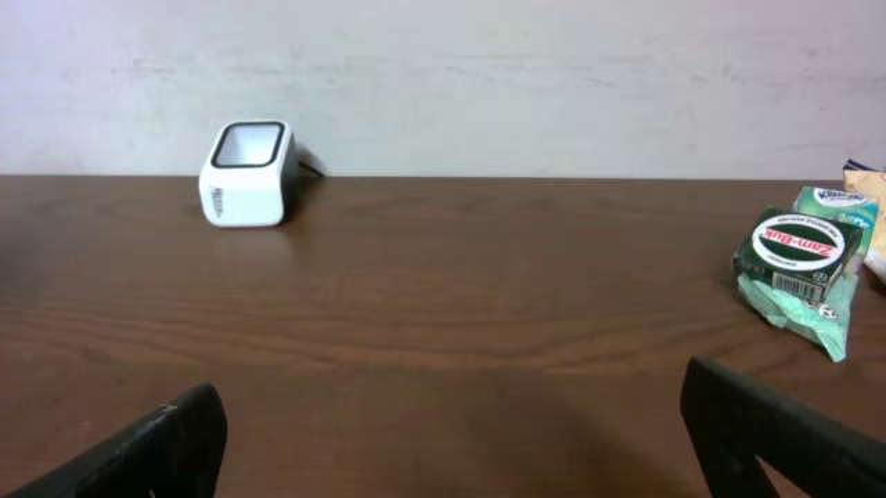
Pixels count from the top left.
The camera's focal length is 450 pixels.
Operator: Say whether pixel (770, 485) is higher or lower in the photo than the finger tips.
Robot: Lower.
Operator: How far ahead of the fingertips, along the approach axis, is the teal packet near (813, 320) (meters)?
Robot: About 0.210 m.
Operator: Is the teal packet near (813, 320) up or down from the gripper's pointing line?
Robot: Down.
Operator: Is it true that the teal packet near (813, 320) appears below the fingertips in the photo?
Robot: No.
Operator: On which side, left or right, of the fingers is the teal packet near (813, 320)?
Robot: Right.
